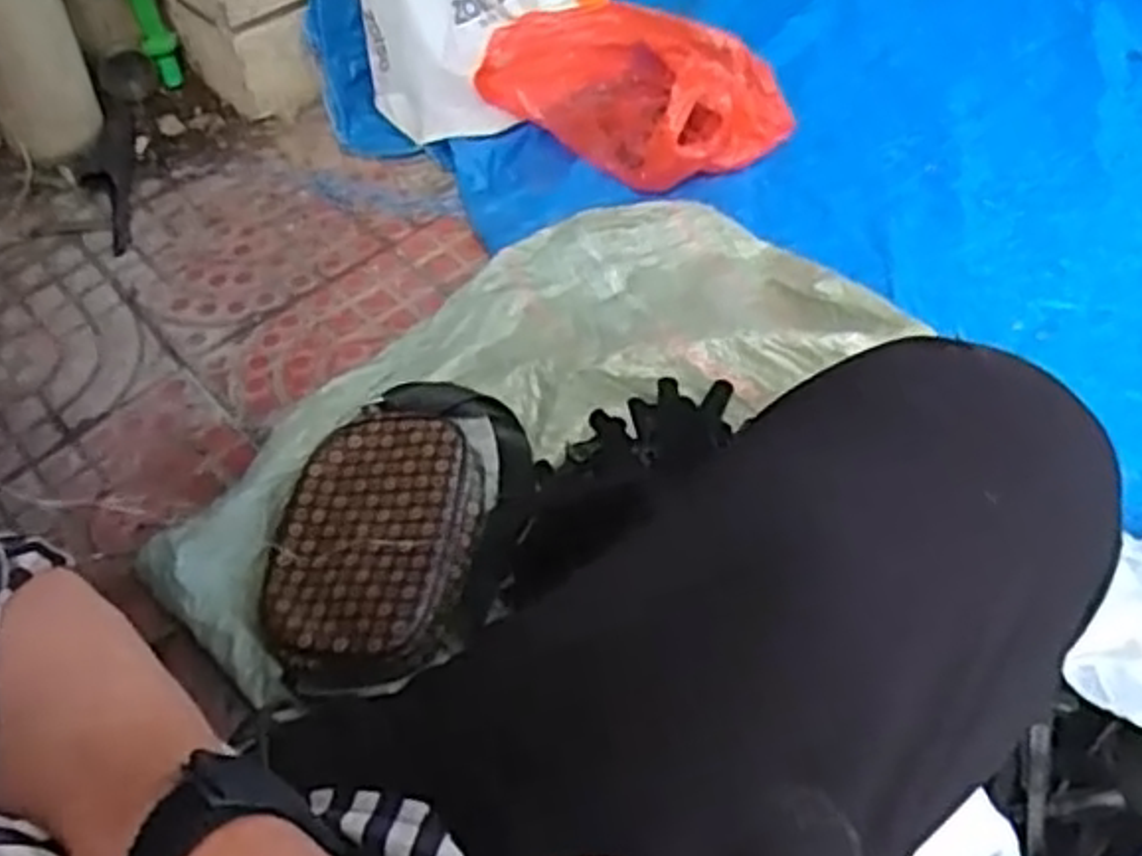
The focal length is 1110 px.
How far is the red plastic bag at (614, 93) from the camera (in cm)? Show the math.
Edges: (518, 17), (762, 158)
Actual size ≈ 31.9 cm
Size in pixels = sqrt((762 - 518)^2 + (158 - 17)^2) = 282 px
Depth = focal length * actual size / size in pixels = 1110 * 31.9 / 282 = 125.6 cm
